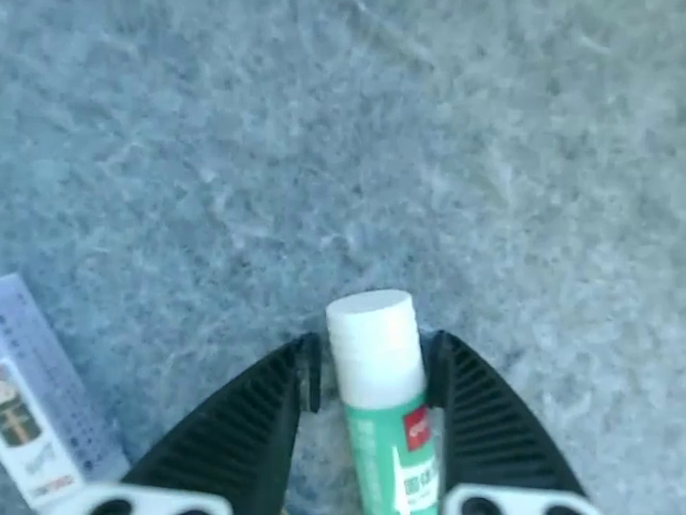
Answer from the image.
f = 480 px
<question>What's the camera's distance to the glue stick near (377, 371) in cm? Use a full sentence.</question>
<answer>The glue stick near (377, 371) is at a depth of 11.6 cm.</answer>
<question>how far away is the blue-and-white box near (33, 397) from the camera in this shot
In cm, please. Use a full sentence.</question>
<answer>Judging by eye, the blue-and-white box near (33, 397) is 10.7 cm from the camera.</answer>
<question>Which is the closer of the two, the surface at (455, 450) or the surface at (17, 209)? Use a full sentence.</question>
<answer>Looking at the surface at (455, 450) and the surface at (17, 209), the camera sits closer to the surface at (455, 450).</answer>
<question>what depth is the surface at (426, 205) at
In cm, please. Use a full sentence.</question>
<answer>From where the picture was taken, the surface at (426, 205) is about 12.4 cm away.</answer>
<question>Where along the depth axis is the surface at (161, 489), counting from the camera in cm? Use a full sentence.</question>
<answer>In this image, the depth of the surface at (161, 489) is roughly 7.7 cm.</answer>
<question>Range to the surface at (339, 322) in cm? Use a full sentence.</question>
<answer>The distance from the camera to the surface at (339, 322) is 11.7 cm.</answer>
